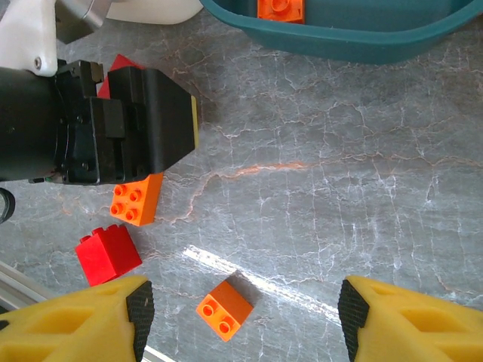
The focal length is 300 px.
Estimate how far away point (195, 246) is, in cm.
24.4
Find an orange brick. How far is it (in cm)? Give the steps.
Location: (223, 308)
Edges: (208, 294), (240, 326)
Size in the image = sqrt((240 - 208)^2 + (326 - 294)^2) = 45 px
Actual size: about 3.1 cm
Distance = focal length * actual size / size in the image = 300 * 3.1 / 45 = 20.7 cm
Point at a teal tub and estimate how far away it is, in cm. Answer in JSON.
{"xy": [336, 30], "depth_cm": 14.0}
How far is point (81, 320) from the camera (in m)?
0.069
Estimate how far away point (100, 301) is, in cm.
7.2
